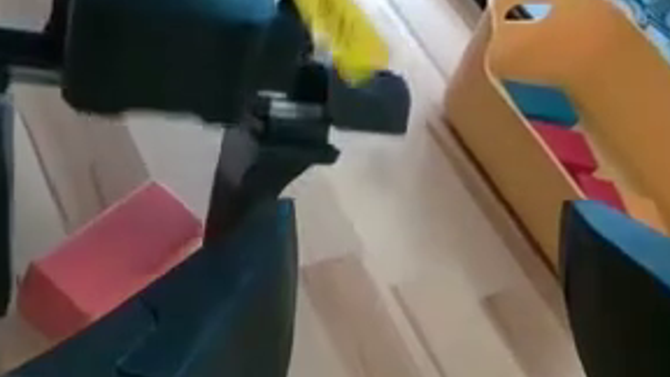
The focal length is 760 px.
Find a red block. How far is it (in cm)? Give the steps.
Location: (143, 236)
Opposite edges: (25, 320), (184, 206)
Size in pixels = √((184 - 25)² + (320 - 206)²) = 196 px
True size ≈ 6.7 cm
Distance from the camera = focal length × true size / size in pixels = 760 × 6.7 / 196 = 26.0 cm
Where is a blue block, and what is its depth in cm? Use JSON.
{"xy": [545, 98], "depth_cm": 50.8}
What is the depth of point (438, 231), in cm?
39.7
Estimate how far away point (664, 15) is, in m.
3.185
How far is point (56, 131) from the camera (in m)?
0.323
